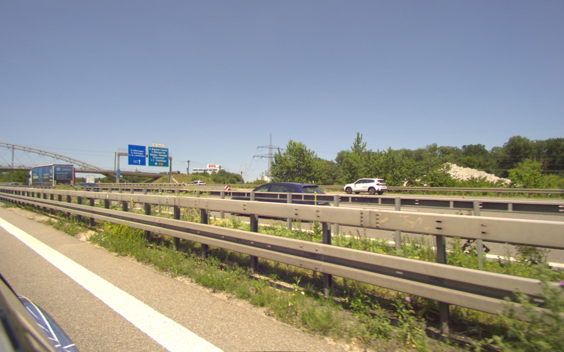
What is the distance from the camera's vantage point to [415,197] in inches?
208

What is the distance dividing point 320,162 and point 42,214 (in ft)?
128

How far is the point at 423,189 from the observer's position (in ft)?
94.0

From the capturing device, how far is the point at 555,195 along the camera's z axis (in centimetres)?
2479

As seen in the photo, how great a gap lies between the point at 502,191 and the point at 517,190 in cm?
95

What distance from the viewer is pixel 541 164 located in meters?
60.9

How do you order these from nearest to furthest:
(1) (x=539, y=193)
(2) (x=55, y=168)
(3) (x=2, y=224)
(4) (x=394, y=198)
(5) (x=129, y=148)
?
(4) (x=394, y=198) → (3) (x=2, y=224) → (1) (x=539, y=193) → (2) (x=55, y=168) → (5) (x=129, y=148)

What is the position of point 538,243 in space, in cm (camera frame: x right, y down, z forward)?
(197, 50, 221)

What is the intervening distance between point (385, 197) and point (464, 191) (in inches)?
976

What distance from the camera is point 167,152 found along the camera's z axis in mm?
74835

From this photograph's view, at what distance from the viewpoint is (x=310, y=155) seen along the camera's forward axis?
46.6 metres

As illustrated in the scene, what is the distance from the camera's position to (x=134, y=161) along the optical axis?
225 feet

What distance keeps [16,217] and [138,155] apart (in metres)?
60.7

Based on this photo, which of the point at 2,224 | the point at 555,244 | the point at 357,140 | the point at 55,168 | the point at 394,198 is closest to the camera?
the point at 555,244

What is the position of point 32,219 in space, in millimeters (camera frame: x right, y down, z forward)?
(-10344, 1813, 12372)

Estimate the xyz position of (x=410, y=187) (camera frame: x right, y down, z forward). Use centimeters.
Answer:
(1545, 145, 3417)

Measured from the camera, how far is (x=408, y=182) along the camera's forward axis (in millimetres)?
34212

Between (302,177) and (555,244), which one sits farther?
(302,177)

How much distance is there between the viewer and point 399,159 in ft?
113

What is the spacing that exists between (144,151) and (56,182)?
2875cm

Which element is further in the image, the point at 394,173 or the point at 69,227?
the point at 394,173

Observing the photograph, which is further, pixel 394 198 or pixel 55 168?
pixel 55 168

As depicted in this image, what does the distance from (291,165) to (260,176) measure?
9.50 m
